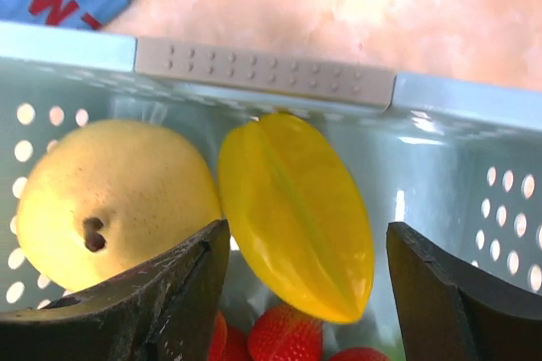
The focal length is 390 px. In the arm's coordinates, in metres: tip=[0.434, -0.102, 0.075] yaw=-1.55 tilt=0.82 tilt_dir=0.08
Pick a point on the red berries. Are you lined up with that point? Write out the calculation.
Red berries: at (289, 343)
Going straight down, the gripper lands at: (308, 230)
Offset right in the image ~ -0.011 m
Offset up in the image ~ -0.060 m
Image right, in the arm's axes = (cos(yaw), sin(yaw)) = (cos(-1.55), sin(-1.55)) = (0.021, -1.000)
Image up, in the arm's axes = (-sin(yaw), cos(yaw)) = (1.000, 0.021)
Move = offset right * image right + offset up * image up = -0.011 * (0.021, -1.000) + (-0.060) * (1.000, 0.021) = (-0.060, 0.010) m
Goal = tip + move = (0.434, -0.102) + (-0.060, 0.010) = (0.374, -0.092) m
Length of the move = sqrt((-0.060)**2 + 0.010**2) = 0.061 m
Lined up (within 0.02 m)? 0.061 >= 0.02, so no
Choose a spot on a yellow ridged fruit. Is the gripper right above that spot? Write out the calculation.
Yellow ridged fruit: at (299, 185)
Going straight down, the gripper lands at: (308, 230)
Offset right in the image ~ -0.003 m
Offset up in the image ~ 0.017 m
Image right, in the arm's axes = (cos(yaw), sin(yaw)) = (cos(-1.55), sin(-1.55)) = (0.021, -1.000)
Image up, in the arm's axes = (-sin(yaw), cos(yaw)) = (1.000, 0.021)
Move = offset right * image right + offset up * image up = -0.003 * (0.021, -1.000) + 0.017 * (1.000, 0.021) = (0.017, 0.003) m
Goal = tip + move = (0.434, -0.102) + (0.017, 0.003) = (0.451, -0.099) m
Length of the move = sqrt(0.017**2 + 0.003**2) = 0.017 m
Lined up (within 0.02 m)? 0.017 < 0.02, so yes
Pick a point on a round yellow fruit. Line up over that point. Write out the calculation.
Round yellow fruit: at (110, 198)
Going straight down, the gripper lands at: (308, 230)
Offset right in the image ~ -0.068 m
Offset up in the image ~ 0.013 m
Image right, in the arm's axes = (cos(yaw), sin(yaw)) = (cos(-1.55), sin(-1.55)) = (0.021, -1.000)
Image up, in the arm's axes = (-sin(yaw), cos(yaw)) = (1.000, 0.021)
Move = offset right * image right + offset up * image up = -0.068 * (0.021, -1.000) + 0.013 * (1.000, 0.021) = (0.012, 0.068) m
Goal = tip + move = (0.434, -0.102) + (0.012, 0.068) = (0.446, -0.034) m
Length of the move = sqrt(0.012**2 + 0.068**2) = 0.069 m
Lined up before moving (within 0.02 m)? 0.069 >= 0.02, so no
